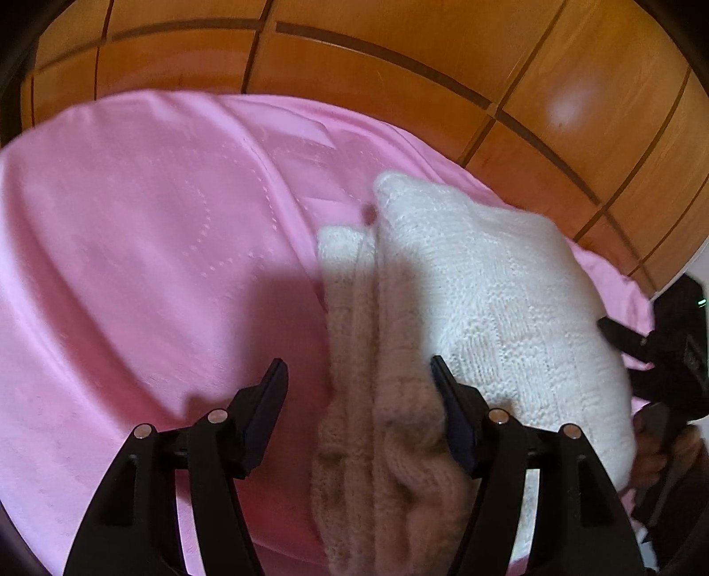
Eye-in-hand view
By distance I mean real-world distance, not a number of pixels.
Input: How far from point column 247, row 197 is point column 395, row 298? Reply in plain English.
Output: The real-world distance between point column 395, row 298 and point column 247, row 197 is approximately 5.0 inches.
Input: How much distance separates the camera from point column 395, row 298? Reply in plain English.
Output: From where the picture was taken, point column 395, row 298 is about 4.8 inches away.
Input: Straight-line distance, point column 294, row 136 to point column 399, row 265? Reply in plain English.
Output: The 3D distance between point column 294, row 136 and point column 399, row 265 comes to 8.5 inches.
